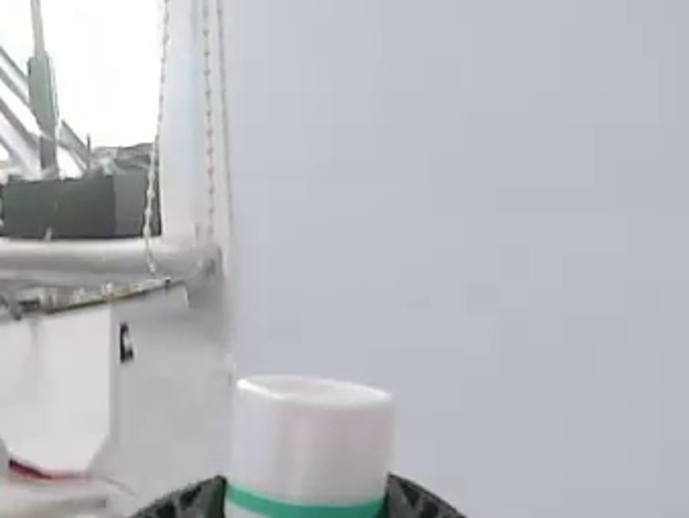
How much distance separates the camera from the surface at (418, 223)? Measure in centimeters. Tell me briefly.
The camera is 52.2cm from the surface at (418, 223).

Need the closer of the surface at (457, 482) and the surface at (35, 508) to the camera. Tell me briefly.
That's the surface at (35, 508).

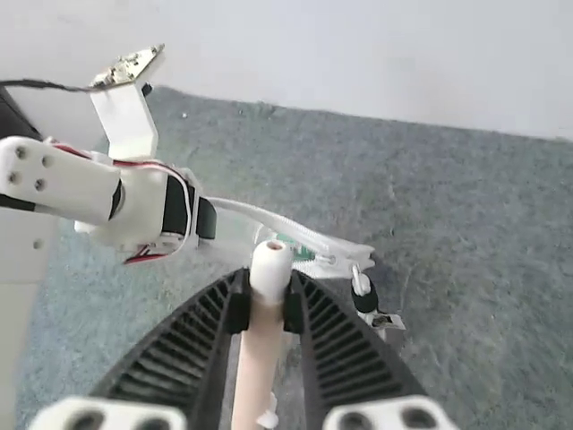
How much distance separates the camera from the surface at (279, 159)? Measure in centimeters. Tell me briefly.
The camera is 61.6cm from the surface at (279, 159).

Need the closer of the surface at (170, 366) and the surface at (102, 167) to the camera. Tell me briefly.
That's the surface at (170, 366).

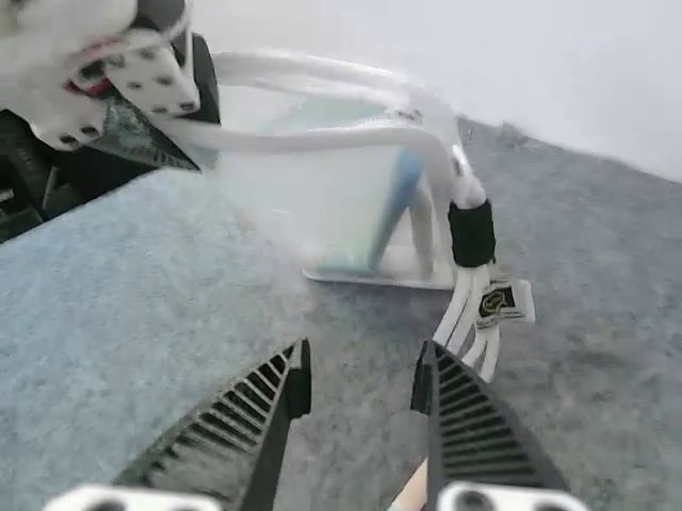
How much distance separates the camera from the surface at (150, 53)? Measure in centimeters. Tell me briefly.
The camera is 16.0cm from the surface at (150, 53).

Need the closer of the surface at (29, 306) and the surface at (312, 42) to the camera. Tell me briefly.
That's the surface at (29, 306).

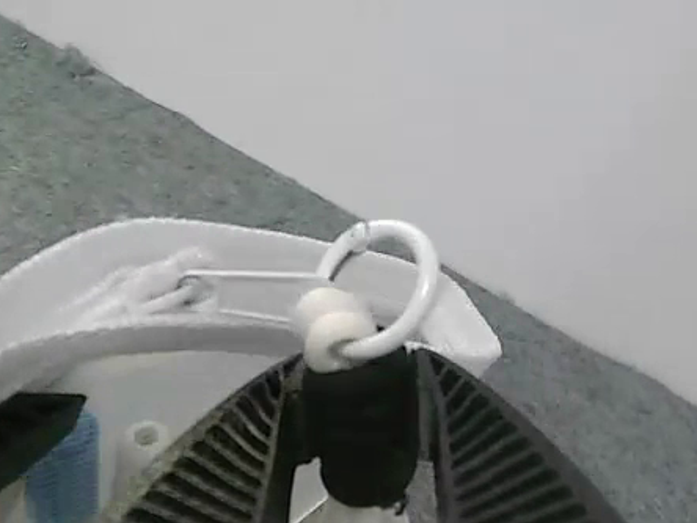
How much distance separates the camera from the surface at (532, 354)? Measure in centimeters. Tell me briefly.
The camera is 49.8cm from the surface at (532, 354).

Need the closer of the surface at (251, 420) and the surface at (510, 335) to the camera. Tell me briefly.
That's the surface at (251, 420).

